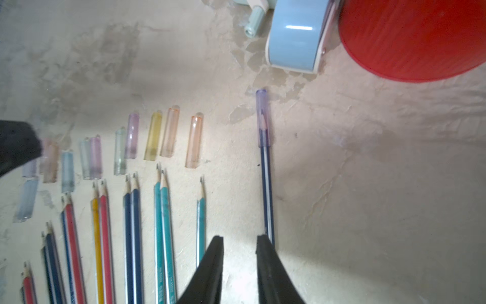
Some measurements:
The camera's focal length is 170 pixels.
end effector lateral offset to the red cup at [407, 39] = Right 3.7 inches
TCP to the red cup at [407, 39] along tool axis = 2.0 inches
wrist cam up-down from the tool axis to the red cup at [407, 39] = Up 3.8 inches
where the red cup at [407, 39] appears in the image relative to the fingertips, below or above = Above
